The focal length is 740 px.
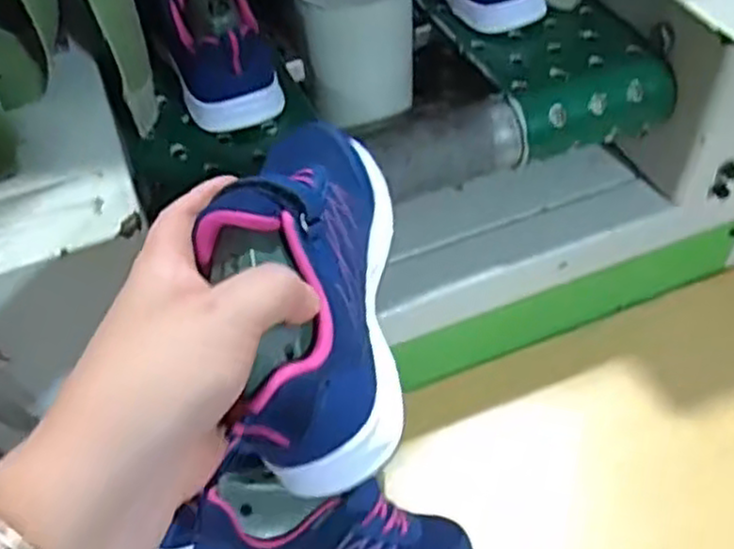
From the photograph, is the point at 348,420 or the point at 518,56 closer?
the point at 348,420

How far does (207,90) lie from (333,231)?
9.19 inches

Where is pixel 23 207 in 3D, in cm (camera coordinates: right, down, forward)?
(-20.7, -4.1, 45.0)

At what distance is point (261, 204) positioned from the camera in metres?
0.330

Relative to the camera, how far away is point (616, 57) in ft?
1.955

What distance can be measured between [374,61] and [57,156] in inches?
10.45

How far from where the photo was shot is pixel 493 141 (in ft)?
1.850

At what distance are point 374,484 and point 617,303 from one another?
13.16 inches

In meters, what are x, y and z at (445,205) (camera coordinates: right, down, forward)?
(0.070, -0.062, 0.666)

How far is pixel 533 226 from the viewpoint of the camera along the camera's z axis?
2.116 ft

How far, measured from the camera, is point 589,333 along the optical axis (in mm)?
716

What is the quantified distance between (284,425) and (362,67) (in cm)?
39.5

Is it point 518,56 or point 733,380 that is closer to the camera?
point 518,56

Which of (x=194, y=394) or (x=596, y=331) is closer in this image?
(x=194, y=394)

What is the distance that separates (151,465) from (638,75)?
496 millimetres

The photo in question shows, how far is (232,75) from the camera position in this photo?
20.63 inches

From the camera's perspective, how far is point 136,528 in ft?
0.825

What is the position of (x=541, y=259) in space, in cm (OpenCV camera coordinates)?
(14.6, -1.2, 62.3)

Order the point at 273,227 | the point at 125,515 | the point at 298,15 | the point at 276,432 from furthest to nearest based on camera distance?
the point at 298,15 > the point at 273,227 > the point at 276,432 > the point at 125,515

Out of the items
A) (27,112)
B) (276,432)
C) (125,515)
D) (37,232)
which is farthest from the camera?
(27,112)

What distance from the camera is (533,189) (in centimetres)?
67.7

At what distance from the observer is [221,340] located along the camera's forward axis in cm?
26.1

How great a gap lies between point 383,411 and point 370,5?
360 millimetres
